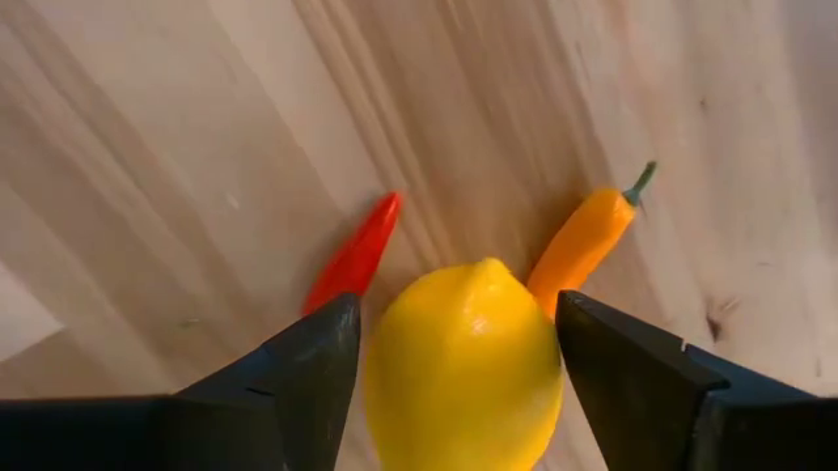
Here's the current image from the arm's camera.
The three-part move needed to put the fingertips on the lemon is 0.1 inches to the left, 0.1 inches down and 0.7 inches back.
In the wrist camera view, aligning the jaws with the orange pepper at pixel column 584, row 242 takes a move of 1.3 inches to the right and 0.5 inches up.
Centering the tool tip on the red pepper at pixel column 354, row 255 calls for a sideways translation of 1.2 inches to the left.
